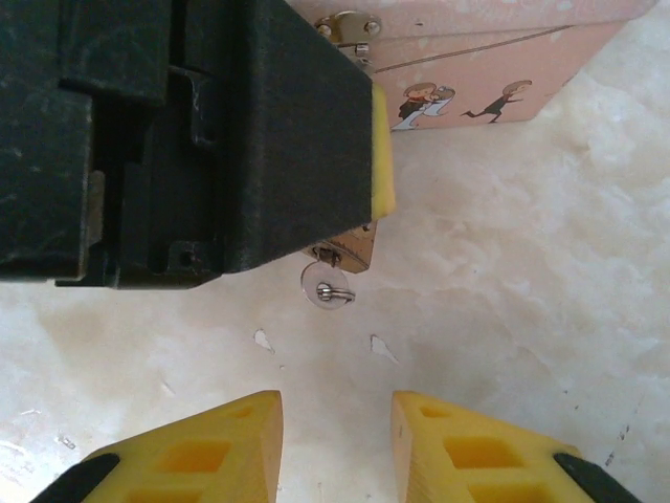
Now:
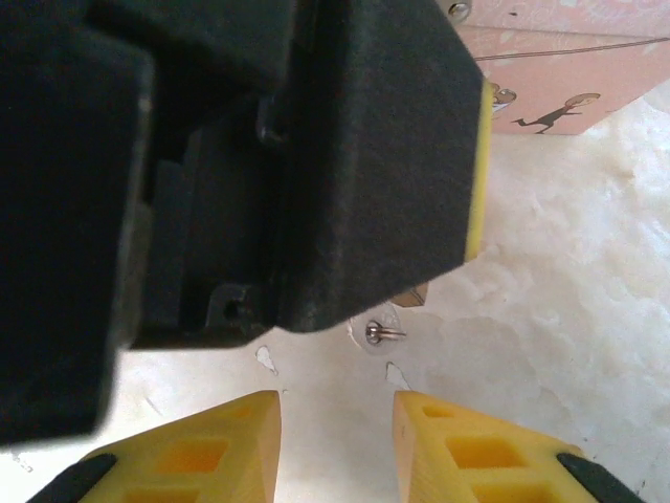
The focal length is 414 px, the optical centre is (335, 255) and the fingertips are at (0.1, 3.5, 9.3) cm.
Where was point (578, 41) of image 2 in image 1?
[487, 38]
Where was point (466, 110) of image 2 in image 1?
[359, 109]
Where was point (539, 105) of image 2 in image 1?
[480, 97]
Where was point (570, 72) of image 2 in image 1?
[493, 65]
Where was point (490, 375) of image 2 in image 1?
[468, 339]
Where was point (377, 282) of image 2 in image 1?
[293, 235]
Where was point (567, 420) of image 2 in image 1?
[547, 376]
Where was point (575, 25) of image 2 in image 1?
[476, 26]
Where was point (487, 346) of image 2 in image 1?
[462, 314]
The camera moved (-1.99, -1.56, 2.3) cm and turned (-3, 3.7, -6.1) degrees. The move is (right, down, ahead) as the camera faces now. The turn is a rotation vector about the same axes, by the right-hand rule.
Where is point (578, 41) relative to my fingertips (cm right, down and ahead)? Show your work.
Same point in image 1: (487, 38)
Lens distortion: small
Without the rotation = (487, 38) rotated by (3, -3.7, 6.1) degrees = (484, 31)
Disparity in x = 484 - 578 = -94 px
Pixels from centre = 484 - 335 = 149 px
Depth = (focal length * move right - pixels from centre * move ahead) / disparity = (414 * (-1.99) - 149 * 2.3) / (-94) = (-823.86 - 342.7) / (-94) = -1166.56 / (-94) = 12.4 cm
Right of the camera: about 7.4 cm
Down from the camera: about -6.5 cm
From the fingertips = (right, down, depth) - fingertips = (7.4, -6.5, 12.4) - (0.1, 3.5, 9.3) = (7.3, -10.0, 3.1) cm
Between the fingers? no
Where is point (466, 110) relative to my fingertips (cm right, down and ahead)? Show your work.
Same point in image 1: (359, 109)
Lens distortion: small
Without the rotation = (359, 109) rotated by (3, -3.7, 6.1) degrees = (349, 87)
Disparity in x = 349 - 466 = -117 px
Pixels from centre = 349 - 335 = 14 px
Depth = (focal length * move right - pixels from centre * move ahead) / disparity = (414 * (-1.99) - 14 * 2.3) / (-117) = (-823.86 - 32.2) / (-117) = -856.06 / (-117) = 7.3 cm
Right of the camera = (x - centre x) * depth / focal length = (466 - 335) * 7.3 / 414 = 2.3 cm
Down from the camera = (y - centre y) * depth / focal length = (110 - 255) * 7.3 / 414 = -2.6 cm
From the fingertips = (right, down, depth) - fingertips = (2.3, -2.6, 7.3) - (0.1, 3.5, 9.3) = (2.2, -6.1, -2.0) cm
Between the fingers? no
